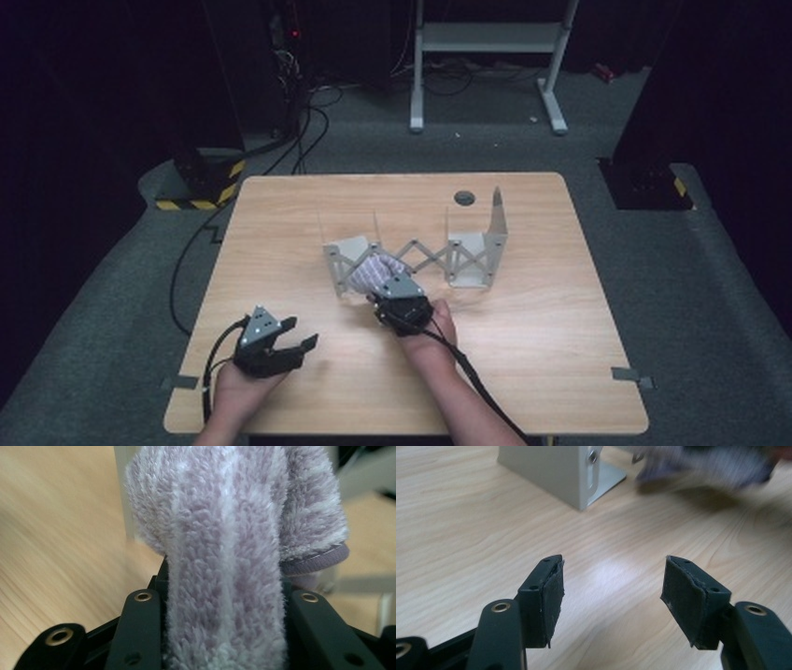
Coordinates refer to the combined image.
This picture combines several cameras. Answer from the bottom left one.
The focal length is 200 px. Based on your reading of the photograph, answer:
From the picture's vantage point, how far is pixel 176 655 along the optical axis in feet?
0.20

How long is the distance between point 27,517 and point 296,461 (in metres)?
0.21

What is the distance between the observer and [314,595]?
76mm

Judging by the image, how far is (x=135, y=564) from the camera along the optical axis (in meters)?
0.16

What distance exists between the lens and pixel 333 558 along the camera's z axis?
8.3 cm

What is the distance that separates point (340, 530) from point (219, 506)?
0.178 feet

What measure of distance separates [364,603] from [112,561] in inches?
8.64

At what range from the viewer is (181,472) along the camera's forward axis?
0.235 feet

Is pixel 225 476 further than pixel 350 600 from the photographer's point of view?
No

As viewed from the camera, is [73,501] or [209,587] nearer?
[209,587]

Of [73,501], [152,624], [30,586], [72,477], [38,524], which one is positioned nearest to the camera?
[152,624]

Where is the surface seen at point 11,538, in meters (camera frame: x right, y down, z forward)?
(-0.148, -0.015, 0.160)

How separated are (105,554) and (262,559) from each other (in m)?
0.14

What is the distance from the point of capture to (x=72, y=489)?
20.6cm

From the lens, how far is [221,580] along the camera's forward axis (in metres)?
0.06

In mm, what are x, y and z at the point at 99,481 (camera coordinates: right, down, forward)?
(-107, -83, 220)

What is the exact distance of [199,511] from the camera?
6.7 cm
